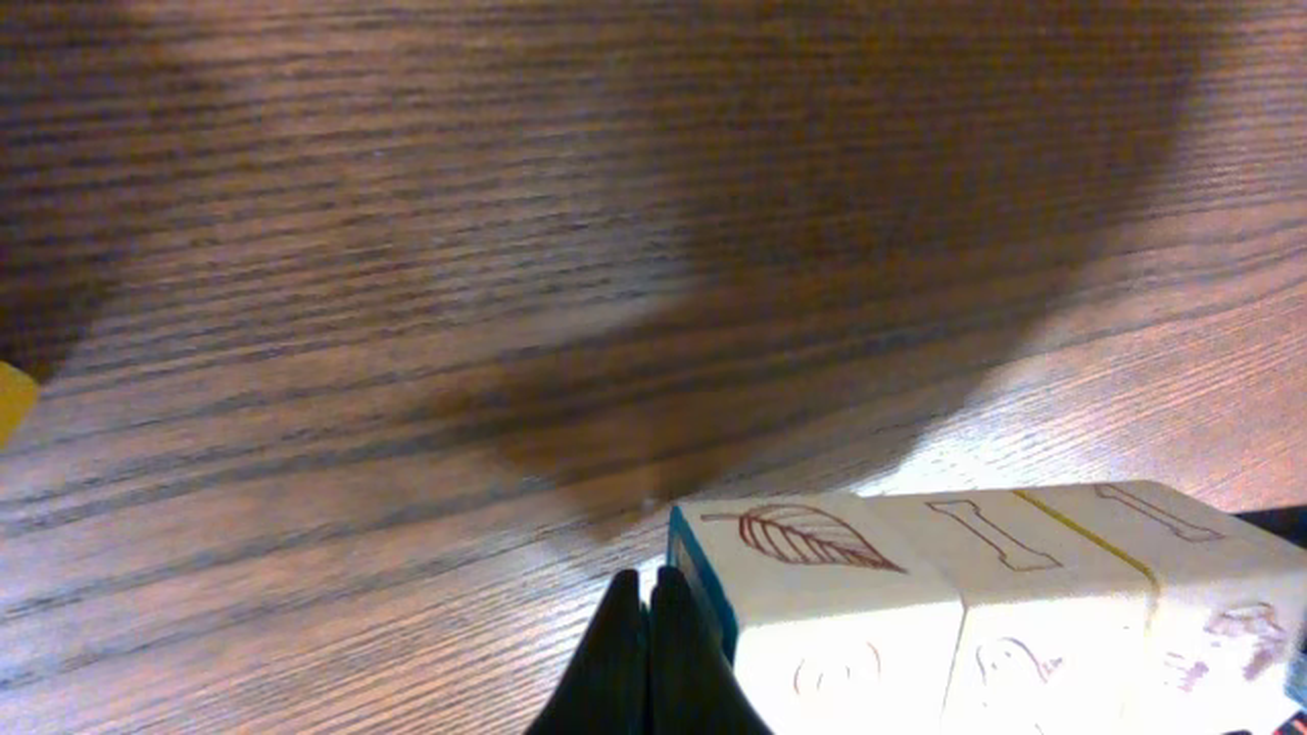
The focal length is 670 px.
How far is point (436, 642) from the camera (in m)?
0.103
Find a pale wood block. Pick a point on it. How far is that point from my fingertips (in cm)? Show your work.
Where the fingertips would meet: pixel (649, 603), depth ≈ 9.5 cm
Pale wood block: pixel (832, 605), depth ≈ 7.9 cm
Ahead = object depth − fingertip depth = 7.9 − 9.5 = -1.6 cm
Right of the fingertips ≈ 2.2 cm
Down from the fingertips ≈ -0.6 cm
Distance = √(ahead² + right² + down²) = √((-1.6)² + 2.2² + (-0.6)²) = 2.8 cm
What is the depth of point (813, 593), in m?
0.081
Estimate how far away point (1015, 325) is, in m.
0.139
